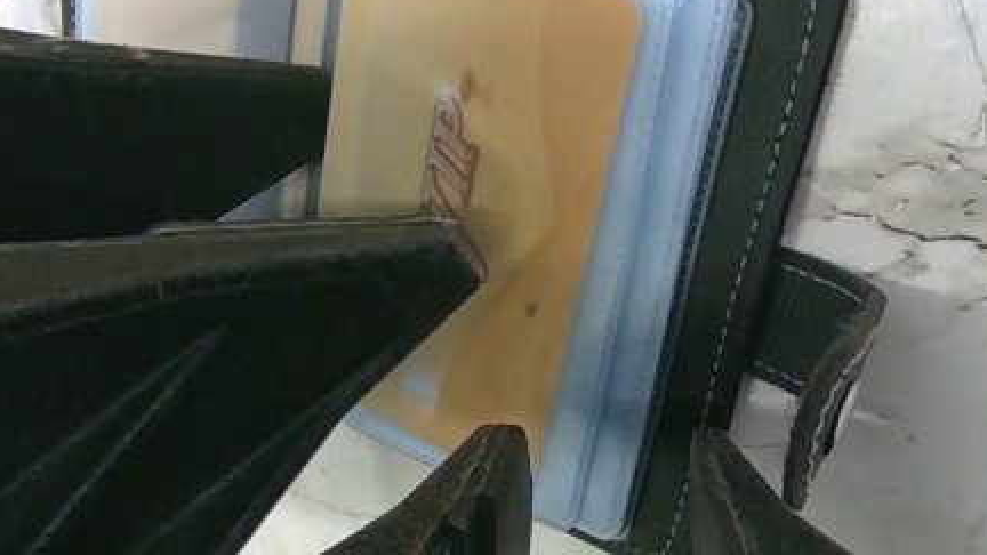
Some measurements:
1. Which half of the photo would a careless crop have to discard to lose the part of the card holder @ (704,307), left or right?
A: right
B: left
A: right
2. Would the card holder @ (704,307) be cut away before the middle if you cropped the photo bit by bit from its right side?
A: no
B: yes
B: yes
